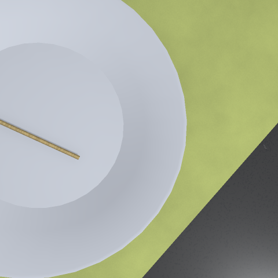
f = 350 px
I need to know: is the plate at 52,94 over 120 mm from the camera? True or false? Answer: true
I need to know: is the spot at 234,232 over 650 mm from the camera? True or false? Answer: false
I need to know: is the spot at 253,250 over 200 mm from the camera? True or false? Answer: true
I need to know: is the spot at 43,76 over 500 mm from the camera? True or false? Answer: false
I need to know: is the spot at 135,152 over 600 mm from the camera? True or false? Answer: false
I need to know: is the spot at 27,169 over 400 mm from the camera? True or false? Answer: false
